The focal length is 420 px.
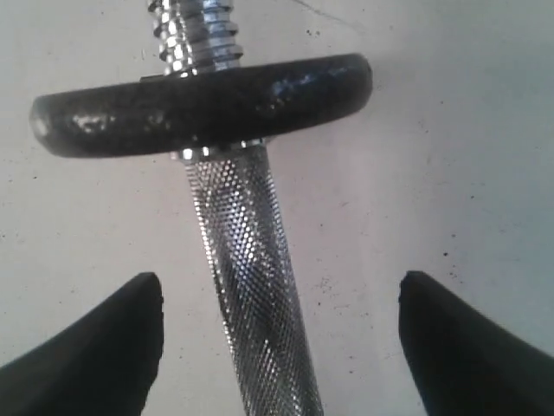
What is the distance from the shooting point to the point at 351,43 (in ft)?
0.599

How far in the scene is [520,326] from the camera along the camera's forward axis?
0.196 m

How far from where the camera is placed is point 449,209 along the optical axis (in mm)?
190

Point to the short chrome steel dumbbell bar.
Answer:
(250, 287)

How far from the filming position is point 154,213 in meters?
0.196

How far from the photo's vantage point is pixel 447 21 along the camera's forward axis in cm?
18.1

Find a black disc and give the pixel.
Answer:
(203,108)

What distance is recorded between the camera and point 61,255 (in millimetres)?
198

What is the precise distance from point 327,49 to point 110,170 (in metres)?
0.110

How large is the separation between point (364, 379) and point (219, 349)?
0.228ft

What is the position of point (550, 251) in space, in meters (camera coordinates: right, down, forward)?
(0.122, 0.028, 0.192)

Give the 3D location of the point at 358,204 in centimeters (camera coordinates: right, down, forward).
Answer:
(3.7, 0.7, 19.0)

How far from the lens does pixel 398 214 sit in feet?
0.623

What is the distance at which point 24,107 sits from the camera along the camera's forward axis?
190mm

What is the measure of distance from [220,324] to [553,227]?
0.157 m

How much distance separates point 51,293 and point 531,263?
0.219 m
